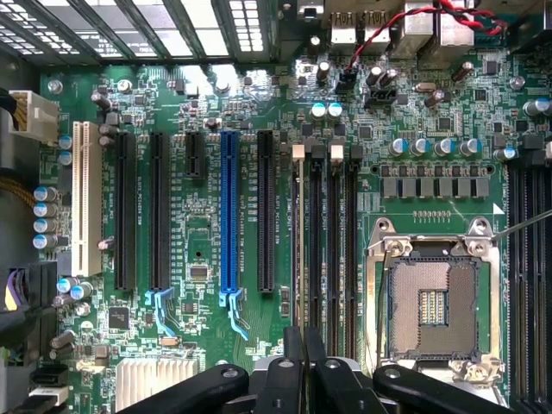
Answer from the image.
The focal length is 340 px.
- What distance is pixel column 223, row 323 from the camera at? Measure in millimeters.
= 197
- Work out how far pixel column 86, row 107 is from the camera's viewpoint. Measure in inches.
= 7.9
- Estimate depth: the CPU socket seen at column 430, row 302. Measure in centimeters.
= 19.3
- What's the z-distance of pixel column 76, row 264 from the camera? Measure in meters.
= 0.185
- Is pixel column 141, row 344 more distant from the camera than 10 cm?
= yes
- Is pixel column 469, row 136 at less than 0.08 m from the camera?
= no
